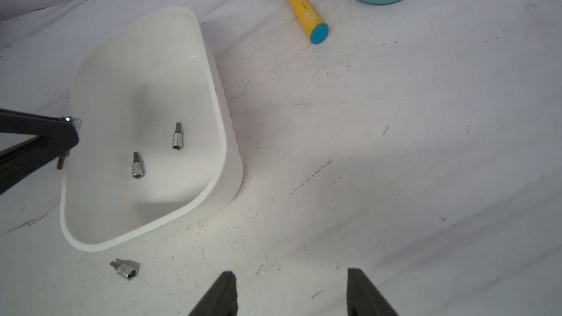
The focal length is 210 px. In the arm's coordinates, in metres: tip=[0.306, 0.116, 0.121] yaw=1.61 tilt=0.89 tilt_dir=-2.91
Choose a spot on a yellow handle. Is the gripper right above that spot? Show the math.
Yellow handle: at (310, 19)
Spot straight below the gripper: (316, 269)
Error right in the picture ≈ 0.006 m (measured parallel to the ground, though from here the point appears left of the landing spot)
Error up in the picture ≈ 0.258 m
Picture right, in the arm's axes = (cos(yaw), sin(yaw)) = (cos(1.61), sin(1.61)) = (-0.039, 0.999)
Picture up, in the arm's axes = (-sin(yaw), cos(yaw)) = (-0.999, -0.039)
Move = error right * picture right + error up * picture up = 0.006 * (-0.039, 0.999) + 0.258 * (-0.999, -0.039) = (-0.258, -0.004) m
New position = tip + move = (0.306, 0.116) + (-0.258, -0.004) = (0.048, 0.112) m
Length of the move = sqrt((-0.258)^2 + (-0.004)^2) = 0.258 m
Lined up (within 0.02 m)? 0.258 >= 0.02, so no
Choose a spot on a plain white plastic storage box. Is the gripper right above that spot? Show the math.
Plain white plastic storage box: at (146, 84)
Spot straight below the gripper: (316, 269)
Error right in the picture ≈ -0.237 m
Error up in the picture ≈ 0.223 m
Picture right, in the arm's axes = (cos(yaw), sin(yaw)) = (cos(1.61), sin(1.61)) = (-0.039, 0.999)
Picture up, in the arm's axes = (-sin(yaw), cos(yaw)) = (-0.999, -0.039)
Move = error right * picture right + error up * picture up = -0.237 * (-0.039, 0.999) + 0.223 * (-0.999, -0.039) = (-0.214, -0.245) m
New position = tip + move = (0.306, 0.116) + (-0.214, -0.245) = (0.092, -0.129) m
Length of the move = sqrt((-0.214)^2 + (-0.245)^2) = 0.325 m
Lined up (within 0.02 m)? 0.325 >= 0.02, so no
